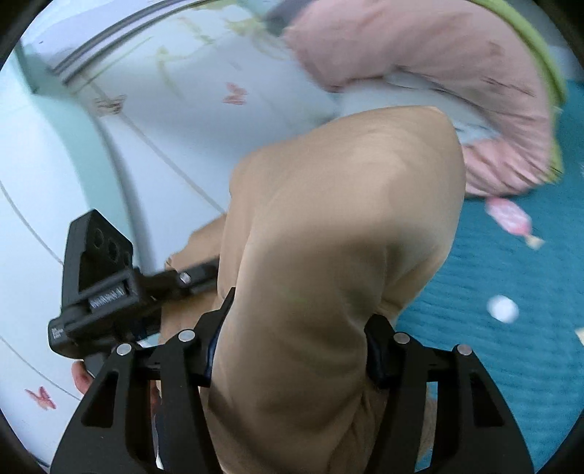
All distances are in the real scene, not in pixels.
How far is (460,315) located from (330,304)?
0.298 meters

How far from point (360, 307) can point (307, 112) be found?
878 mm

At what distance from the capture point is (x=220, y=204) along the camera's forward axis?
0.611 metres

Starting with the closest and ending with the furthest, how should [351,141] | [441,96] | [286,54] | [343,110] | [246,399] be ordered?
[246,399] → [351,141] → [441,96] → [343,110] → [286,54]

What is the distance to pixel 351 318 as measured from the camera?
0.082 metres

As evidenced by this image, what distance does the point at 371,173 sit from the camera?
3.26 inches

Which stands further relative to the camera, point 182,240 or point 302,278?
point 182,240

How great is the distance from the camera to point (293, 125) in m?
0.752

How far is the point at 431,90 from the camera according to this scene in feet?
0.883

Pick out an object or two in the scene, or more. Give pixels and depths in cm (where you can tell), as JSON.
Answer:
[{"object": "pink quilt", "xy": [456, 62]}, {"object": "pale wall", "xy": [153, 120], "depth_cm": 46.4}]

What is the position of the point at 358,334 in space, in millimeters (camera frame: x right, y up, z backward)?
(27, -39, -83)

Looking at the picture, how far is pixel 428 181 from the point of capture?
0.288 ft

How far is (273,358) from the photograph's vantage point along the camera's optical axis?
0.244ft

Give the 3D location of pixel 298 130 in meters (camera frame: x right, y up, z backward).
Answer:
(0.027, 0.397, -0.768)

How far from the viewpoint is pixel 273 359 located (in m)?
0.074

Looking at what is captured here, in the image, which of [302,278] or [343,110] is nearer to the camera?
[302,278]

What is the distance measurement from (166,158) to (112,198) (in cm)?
18.2

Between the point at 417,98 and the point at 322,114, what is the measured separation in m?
0.609
